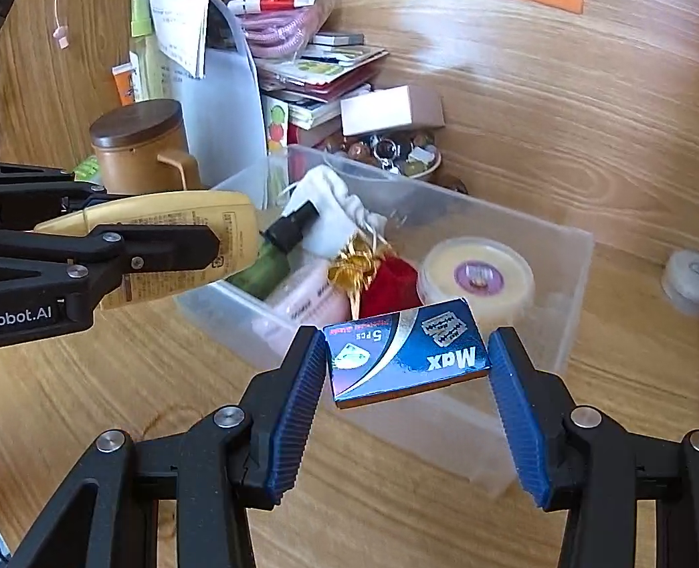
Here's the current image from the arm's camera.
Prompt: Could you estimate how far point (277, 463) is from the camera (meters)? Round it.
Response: 0.07m.

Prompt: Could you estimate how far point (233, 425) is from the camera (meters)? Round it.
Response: 0.08m.

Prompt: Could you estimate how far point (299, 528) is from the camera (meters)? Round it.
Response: 0.18m.

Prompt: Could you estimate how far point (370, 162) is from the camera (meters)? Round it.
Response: 0.34m.

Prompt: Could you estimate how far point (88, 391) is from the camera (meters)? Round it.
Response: 0.24m.

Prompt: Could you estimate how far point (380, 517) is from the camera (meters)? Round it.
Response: 0.19m.

